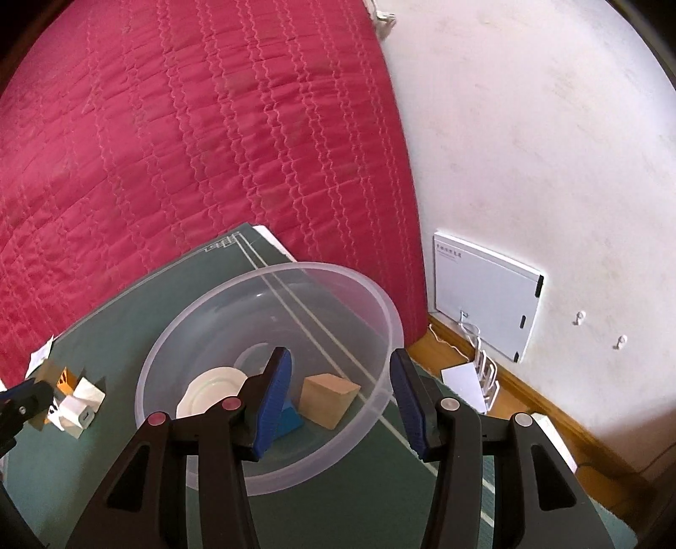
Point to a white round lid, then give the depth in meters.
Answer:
[211,391], 0.166 meters

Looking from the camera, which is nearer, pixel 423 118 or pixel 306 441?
pixel 306 441

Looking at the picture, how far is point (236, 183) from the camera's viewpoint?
0.534 meters

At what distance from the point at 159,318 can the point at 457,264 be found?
2.613 ft

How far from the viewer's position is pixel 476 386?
790 millimetres

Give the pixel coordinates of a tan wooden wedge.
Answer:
[330,399]

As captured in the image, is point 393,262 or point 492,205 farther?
point 393,262

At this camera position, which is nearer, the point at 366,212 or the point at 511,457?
the point at 511,457

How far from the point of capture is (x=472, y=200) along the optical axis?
62.5 cm

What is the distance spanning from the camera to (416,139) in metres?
0.674

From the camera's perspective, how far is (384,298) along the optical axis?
7.59 inches

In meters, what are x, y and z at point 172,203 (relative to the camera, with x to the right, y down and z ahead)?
(-0.372, -0.185, 0.478)

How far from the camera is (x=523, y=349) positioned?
0.635 m

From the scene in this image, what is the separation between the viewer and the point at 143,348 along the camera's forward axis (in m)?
0.262

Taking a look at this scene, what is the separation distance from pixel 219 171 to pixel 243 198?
3.46 inches

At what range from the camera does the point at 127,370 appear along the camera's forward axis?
23.1 centimetres

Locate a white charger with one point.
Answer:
(78, 416)

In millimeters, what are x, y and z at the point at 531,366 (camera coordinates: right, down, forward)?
(618, 259, 638)

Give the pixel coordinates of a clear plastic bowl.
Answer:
[211, 330]

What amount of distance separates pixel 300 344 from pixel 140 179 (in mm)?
531

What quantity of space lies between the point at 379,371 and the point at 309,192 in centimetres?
54.0
